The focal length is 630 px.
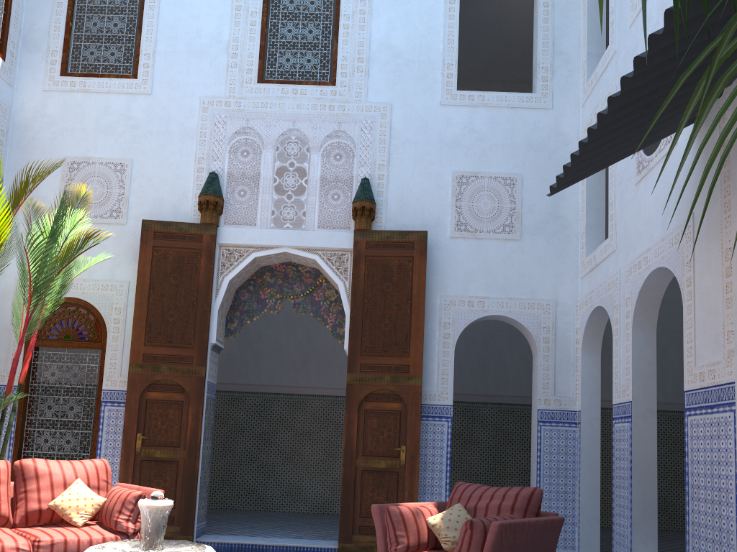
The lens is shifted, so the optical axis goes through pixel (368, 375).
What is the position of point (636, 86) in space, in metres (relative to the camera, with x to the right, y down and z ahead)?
(0.98, -1.06, 2.30)

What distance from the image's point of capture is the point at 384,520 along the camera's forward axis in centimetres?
329

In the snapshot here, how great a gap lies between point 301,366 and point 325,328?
53 cm

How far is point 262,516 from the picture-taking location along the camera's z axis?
6500mm

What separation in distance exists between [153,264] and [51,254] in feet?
4.06

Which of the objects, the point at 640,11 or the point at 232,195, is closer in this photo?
the point at 640,11

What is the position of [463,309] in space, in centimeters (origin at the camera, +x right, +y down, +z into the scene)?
(74, -52, 492)

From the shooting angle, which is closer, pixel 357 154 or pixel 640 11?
pixel 640 11

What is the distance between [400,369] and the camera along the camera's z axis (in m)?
4.77

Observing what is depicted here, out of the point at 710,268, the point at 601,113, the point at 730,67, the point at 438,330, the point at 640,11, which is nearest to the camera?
the point at 730,67

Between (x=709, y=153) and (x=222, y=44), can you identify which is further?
(x=222, y=44)

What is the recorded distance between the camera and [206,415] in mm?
4902

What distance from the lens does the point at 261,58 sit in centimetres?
519

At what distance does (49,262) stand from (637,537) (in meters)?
3.89

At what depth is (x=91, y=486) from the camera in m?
3.72

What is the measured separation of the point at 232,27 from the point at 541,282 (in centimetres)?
330

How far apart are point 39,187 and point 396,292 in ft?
9.87

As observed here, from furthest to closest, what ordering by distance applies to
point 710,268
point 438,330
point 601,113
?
1. point 438,330
2. point 710,268
3. point 601,113

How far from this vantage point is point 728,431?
2.73m

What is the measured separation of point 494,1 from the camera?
6.21m

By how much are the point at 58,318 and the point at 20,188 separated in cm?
113

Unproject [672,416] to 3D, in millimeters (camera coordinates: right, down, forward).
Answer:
(3414, 461, 7077)

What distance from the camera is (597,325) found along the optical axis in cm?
472
